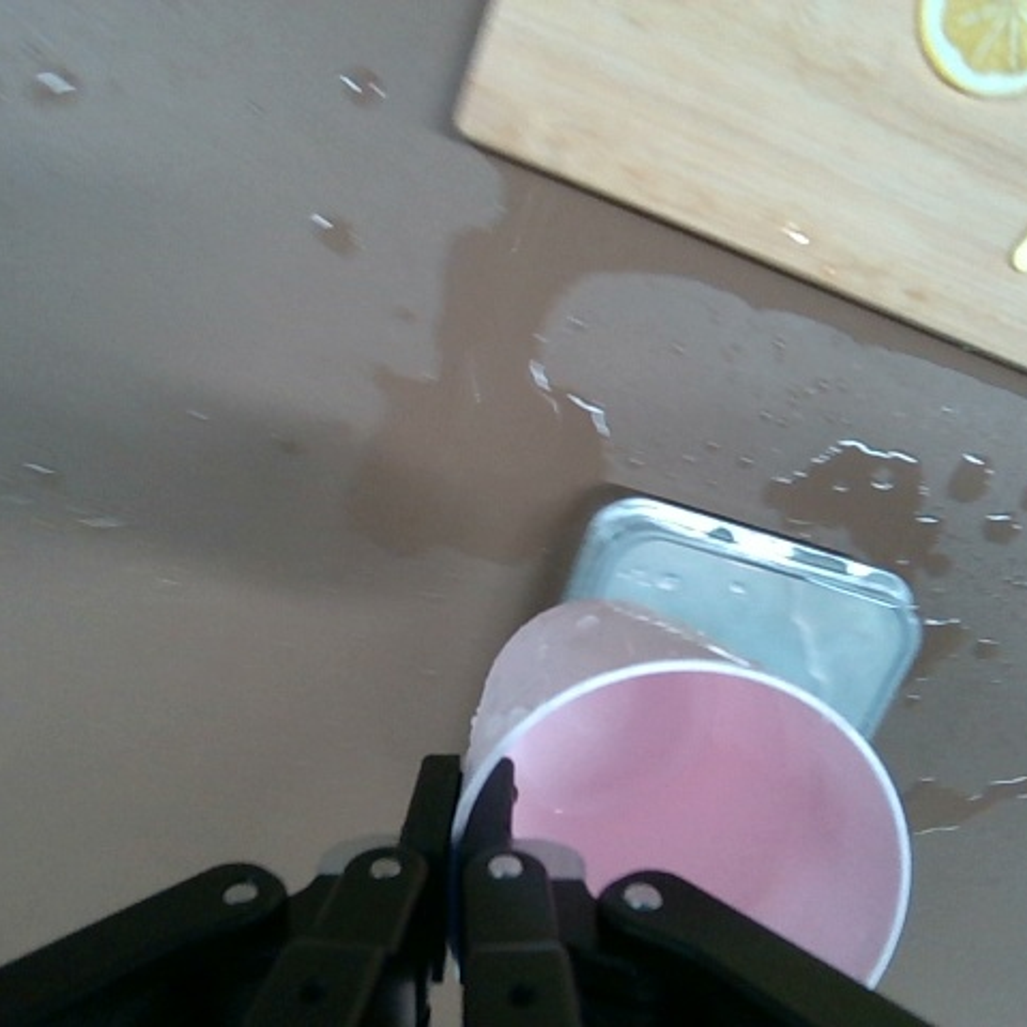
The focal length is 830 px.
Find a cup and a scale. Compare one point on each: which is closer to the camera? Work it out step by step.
Cup: at (692, 809), depth ≈ 20.9 cm
Scale: at (769, 595), depth ≈ 33.0 cm
Depths: 20.9 < 33.0
Closer to the camera: cup
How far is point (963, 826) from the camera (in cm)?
42.7
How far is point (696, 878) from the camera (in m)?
0.192
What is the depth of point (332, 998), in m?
0.084
